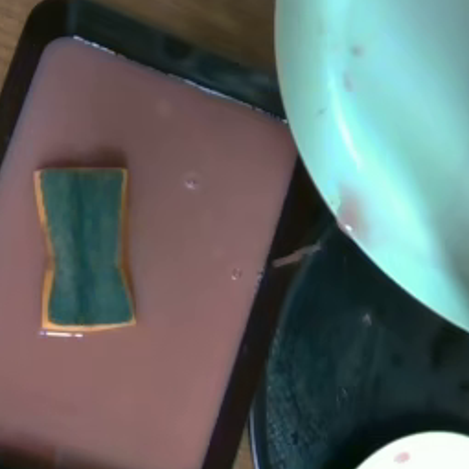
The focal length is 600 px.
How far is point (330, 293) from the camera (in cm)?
38.4
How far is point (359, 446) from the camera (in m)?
0.385
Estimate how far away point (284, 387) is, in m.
0.378
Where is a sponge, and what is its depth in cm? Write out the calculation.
Pixel: (85, 251)
Edges: (80, 168), (88, 328)
Size in pixels = √((88 − 80)² + (328 − 168)²) = 160 px
Real size ≈ 9.5 cm
Distance from the camera = focal length × real size / size in pixels = 600 × 9.5 / 160 = 35.6 cm
